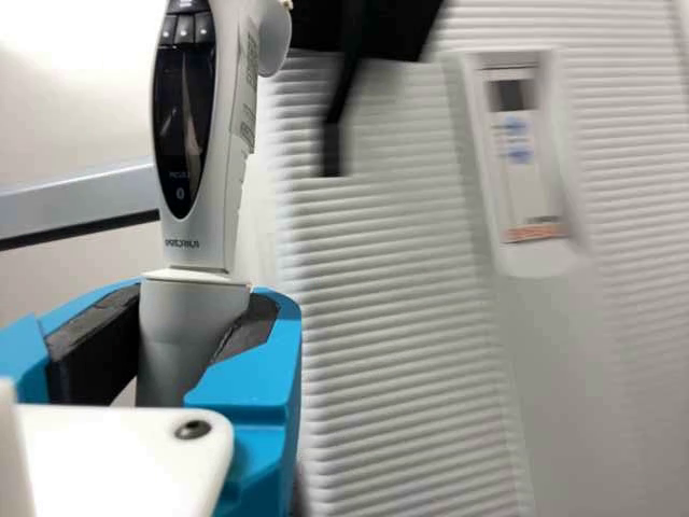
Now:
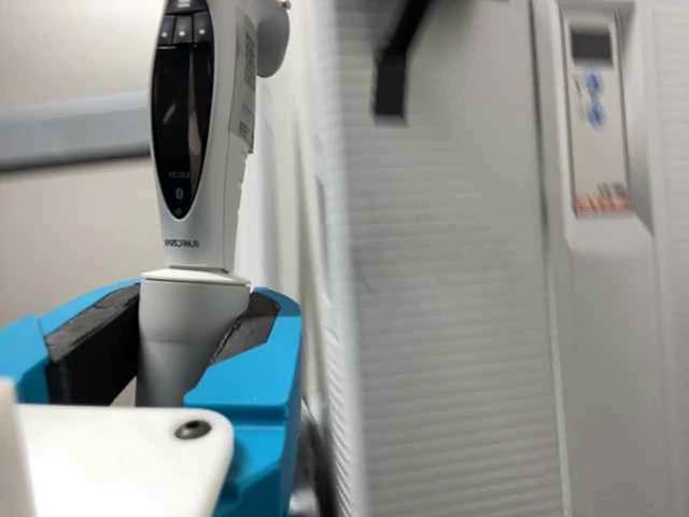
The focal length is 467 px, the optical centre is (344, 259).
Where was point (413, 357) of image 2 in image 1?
[372, 372]
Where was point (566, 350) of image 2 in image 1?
[507, 360]
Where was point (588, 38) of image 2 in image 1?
[508, 90]
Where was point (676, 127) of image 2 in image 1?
[591, 161]
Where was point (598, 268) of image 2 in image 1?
[530, 286]
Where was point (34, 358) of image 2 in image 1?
on the gripper
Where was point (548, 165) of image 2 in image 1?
[480, 200]
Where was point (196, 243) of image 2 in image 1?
moved
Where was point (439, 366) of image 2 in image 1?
[395, 380]
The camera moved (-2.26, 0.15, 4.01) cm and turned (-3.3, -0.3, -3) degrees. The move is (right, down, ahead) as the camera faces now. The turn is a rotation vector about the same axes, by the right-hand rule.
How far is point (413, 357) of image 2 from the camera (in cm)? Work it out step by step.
Match in image 1: (372, 372)
Lens distortion: small
Corrected for the turn = (372, 372) rotated by (3.3, 0.3, 3) degrees = (369, 345)
Shift in x = 369 - 413 = -44 px
Pixels from centre = 369 - 344 = 25 px
Depth = (focal length * move right - pixels from centre * move ahead) / shift = (467 * (-2.26) - 25 * 4.01) / (-44) = (-1055.42 - 100.25) / (-44) = -1155.67 / (-44) = 26.3 cm
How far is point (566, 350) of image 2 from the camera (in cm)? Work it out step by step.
Match in image 1: (507, 360)
Lens distortion: small
Corrected for the turn = (507, 360) rotated by (3.3, 0.3, 3) degrees = (503, 341)
Shift in x = 503 - 566 = -63 px
Pixels from centre = 503 - 344 = 159 px
Depth = (focal length * move right - pixels from centre * move ahead) / shift = (467 * (-2.26) - 159 * 4.01) / (-63) = (-1055.42 - 637.59) / (-63) = -1693.01 / (-63) = 26.9 cm
